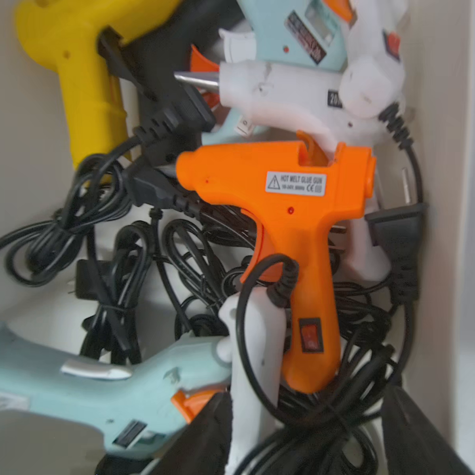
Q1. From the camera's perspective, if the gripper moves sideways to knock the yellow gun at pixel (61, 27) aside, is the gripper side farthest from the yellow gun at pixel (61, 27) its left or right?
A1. right

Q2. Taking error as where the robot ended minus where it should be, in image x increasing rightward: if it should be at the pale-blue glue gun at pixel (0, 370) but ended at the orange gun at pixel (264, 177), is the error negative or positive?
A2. positive

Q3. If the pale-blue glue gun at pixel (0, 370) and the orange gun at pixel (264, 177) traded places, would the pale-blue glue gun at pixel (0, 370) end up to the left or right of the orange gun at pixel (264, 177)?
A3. right

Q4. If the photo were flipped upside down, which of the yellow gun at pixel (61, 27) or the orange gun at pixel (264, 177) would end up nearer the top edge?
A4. the orange gun

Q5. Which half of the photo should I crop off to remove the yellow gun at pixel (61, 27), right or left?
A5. left

